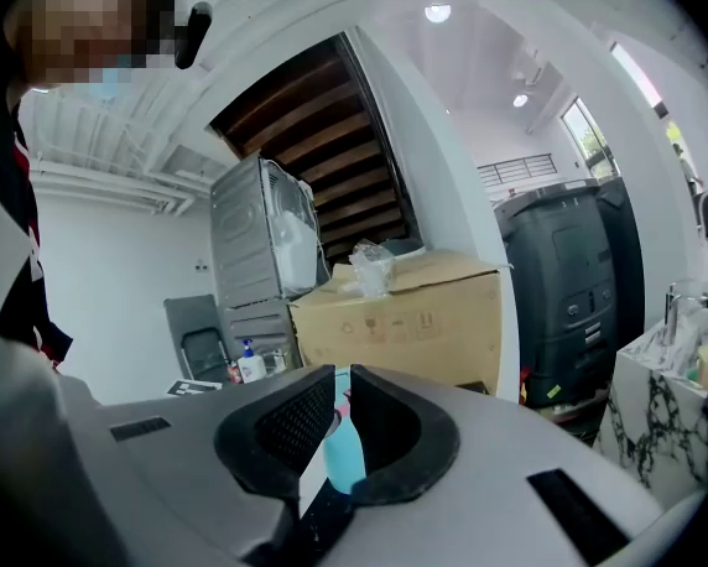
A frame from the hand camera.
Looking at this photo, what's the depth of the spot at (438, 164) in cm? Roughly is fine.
62 centimetres
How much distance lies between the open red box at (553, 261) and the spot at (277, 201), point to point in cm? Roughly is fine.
I don't see any open red box in this image.
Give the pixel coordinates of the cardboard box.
(410, 312)
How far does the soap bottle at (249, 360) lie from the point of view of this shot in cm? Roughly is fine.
50 centimetres
